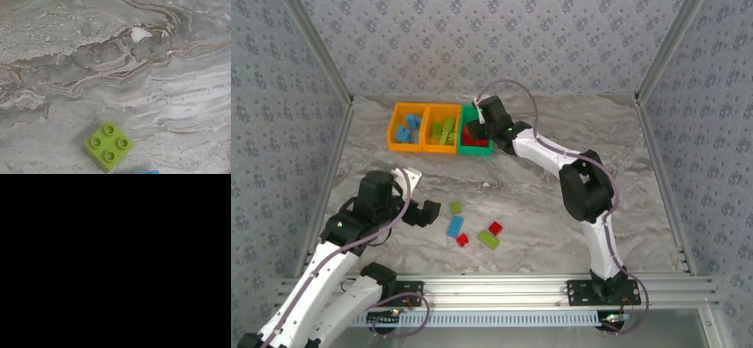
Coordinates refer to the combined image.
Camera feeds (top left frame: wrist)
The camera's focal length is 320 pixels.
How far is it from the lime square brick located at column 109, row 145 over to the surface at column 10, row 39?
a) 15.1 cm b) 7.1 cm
a

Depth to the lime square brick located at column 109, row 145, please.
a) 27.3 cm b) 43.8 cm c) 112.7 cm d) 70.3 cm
a

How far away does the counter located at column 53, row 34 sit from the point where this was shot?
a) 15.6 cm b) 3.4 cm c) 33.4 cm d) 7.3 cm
c

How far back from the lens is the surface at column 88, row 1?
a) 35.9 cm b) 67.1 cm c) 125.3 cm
a

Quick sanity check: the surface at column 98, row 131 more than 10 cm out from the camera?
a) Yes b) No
a

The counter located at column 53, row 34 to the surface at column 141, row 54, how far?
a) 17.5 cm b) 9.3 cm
b

